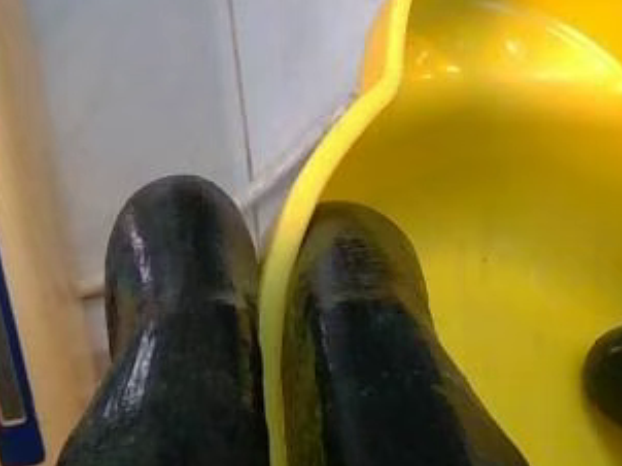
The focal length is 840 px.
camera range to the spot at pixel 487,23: 15.0 cm
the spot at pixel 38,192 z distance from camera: 32.7 cm
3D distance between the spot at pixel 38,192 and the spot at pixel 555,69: 23.4 cm
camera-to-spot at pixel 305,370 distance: 7.6 cm
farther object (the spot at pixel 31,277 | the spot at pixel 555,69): The spot at pixel 31,277
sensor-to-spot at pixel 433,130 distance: 14.9 cm
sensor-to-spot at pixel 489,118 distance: 15.2 cm
